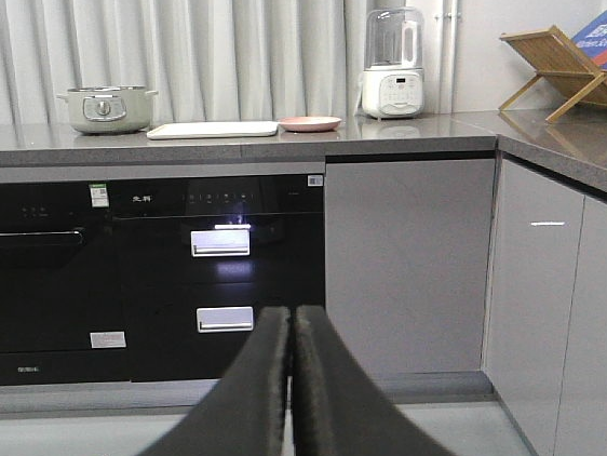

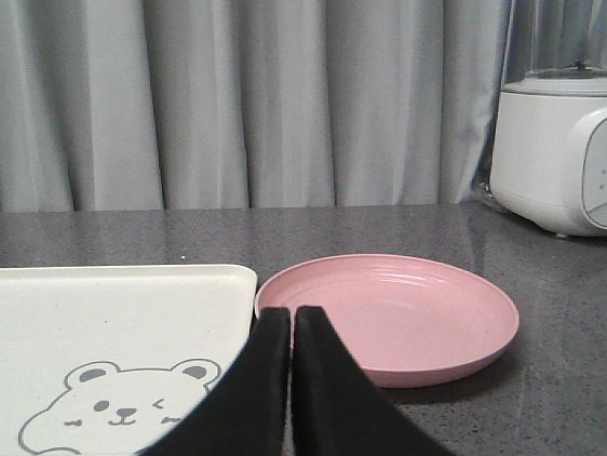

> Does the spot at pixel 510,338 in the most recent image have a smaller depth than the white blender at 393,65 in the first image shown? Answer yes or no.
yes
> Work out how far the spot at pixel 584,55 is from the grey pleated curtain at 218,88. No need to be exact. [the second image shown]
0.5 m
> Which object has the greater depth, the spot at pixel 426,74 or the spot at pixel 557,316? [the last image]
the spot at pixel 426,74
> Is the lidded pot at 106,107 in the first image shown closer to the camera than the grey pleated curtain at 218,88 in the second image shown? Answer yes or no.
no
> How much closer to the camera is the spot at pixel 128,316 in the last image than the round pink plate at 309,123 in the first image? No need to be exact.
1.1 m
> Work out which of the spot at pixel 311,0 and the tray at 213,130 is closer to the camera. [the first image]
the tray at 213,130
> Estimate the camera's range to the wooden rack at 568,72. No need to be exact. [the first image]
1.7 m
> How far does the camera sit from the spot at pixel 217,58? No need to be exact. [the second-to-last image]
1.9 m
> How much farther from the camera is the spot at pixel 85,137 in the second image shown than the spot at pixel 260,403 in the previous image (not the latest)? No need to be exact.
0.7 m
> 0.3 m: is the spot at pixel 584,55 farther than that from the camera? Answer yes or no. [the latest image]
yes
